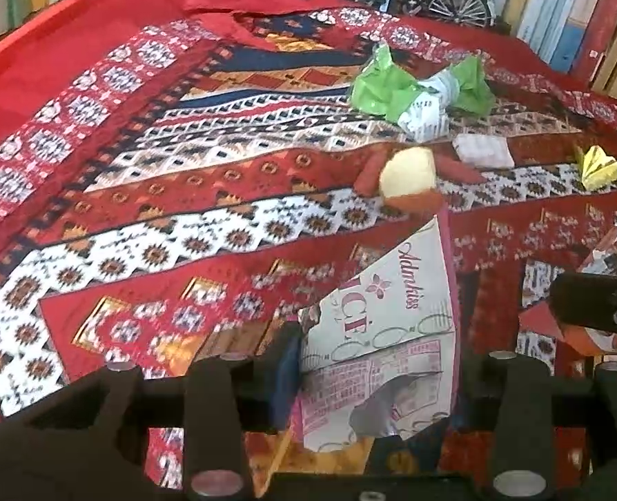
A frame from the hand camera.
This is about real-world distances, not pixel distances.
Q: distance between pixel (241, 110) and pixel (533, 156)? Answer: 0.221 meters
Say the depth of pixel (241, 110). Answer: 0.349 meters
Say the depth of pixel (531, 257). Answer: 0.291 meters
